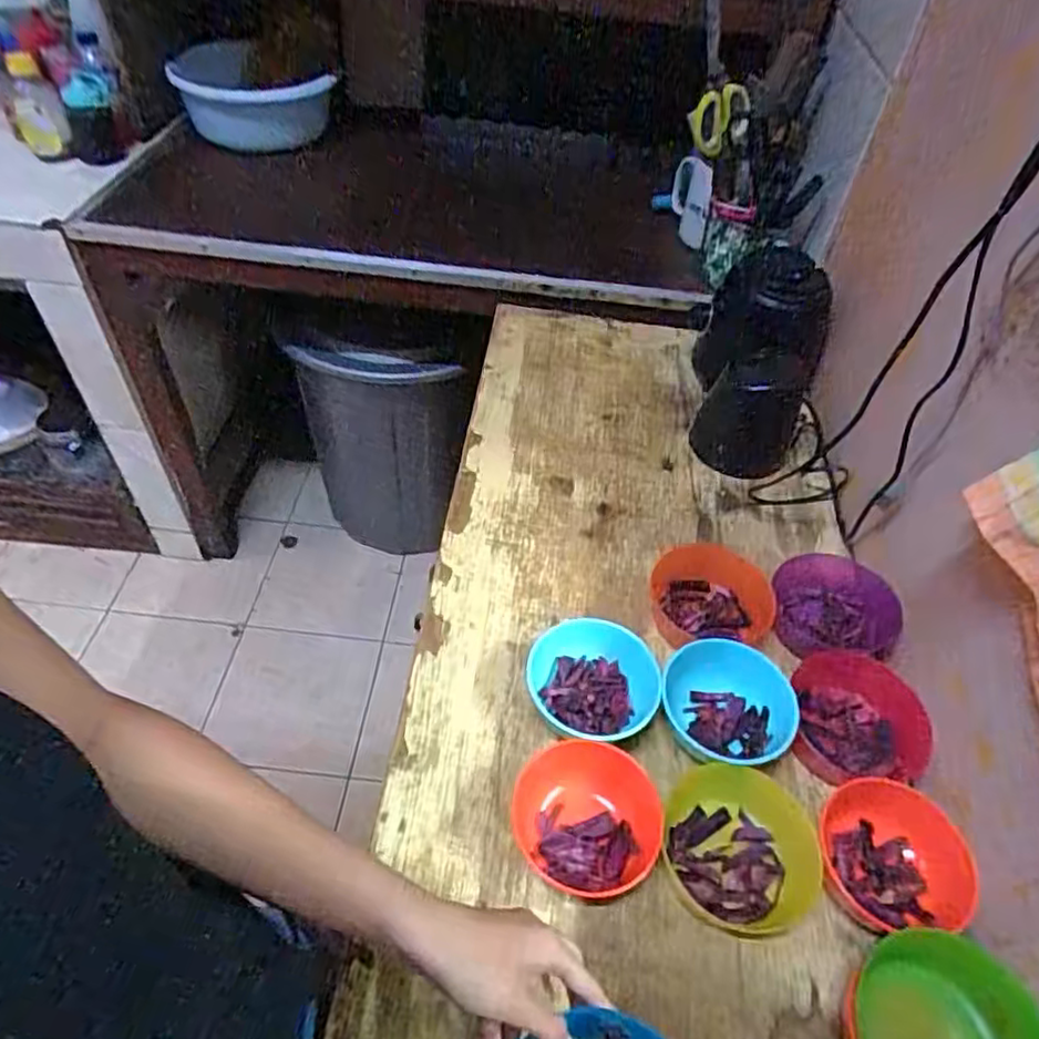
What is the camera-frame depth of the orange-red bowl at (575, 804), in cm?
54.2
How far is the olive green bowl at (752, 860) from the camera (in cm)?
53.8
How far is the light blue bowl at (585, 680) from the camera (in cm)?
60.8
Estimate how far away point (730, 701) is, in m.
0.578
